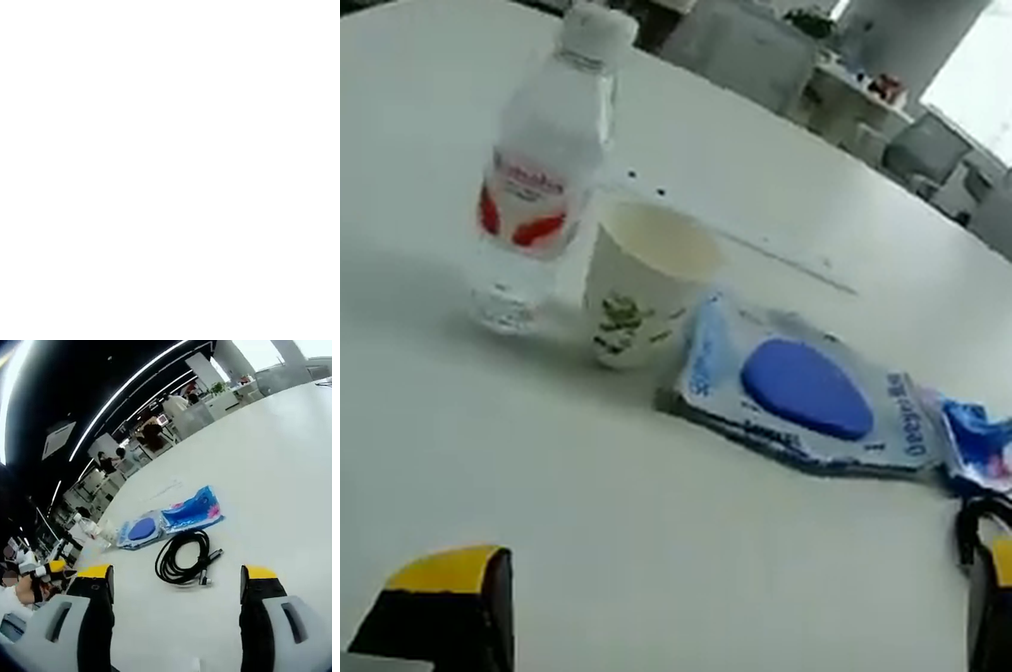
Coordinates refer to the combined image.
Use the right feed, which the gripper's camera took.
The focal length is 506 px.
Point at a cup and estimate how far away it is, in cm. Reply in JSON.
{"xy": [637, 283], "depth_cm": 24.5}
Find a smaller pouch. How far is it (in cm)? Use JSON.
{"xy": [979, 441], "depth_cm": 40.3}
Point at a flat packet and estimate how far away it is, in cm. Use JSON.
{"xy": [805, 395], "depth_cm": 34.5}
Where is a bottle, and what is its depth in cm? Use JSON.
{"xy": [544, 168], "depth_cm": 19.9}
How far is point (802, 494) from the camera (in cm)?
29.6
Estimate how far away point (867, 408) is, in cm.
37.6
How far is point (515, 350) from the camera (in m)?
0.261
